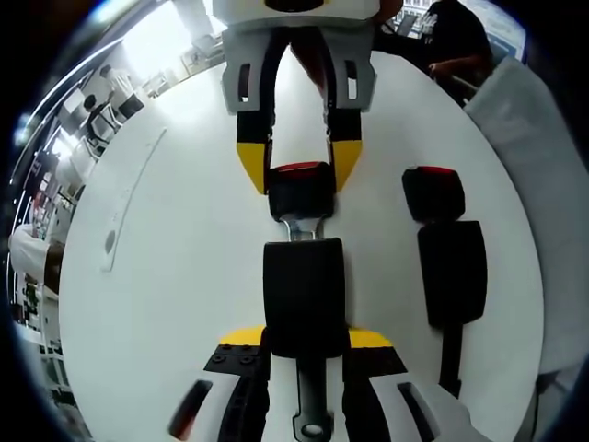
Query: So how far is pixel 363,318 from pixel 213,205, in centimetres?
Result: 15.8 centimetres.
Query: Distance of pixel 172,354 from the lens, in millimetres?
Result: 120 millimetres.
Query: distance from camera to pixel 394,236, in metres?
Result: 0.137 metres.
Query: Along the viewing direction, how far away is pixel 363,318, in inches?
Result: 4.7 inches.
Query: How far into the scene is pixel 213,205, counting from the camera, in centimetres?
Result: 16.8 centimetres.
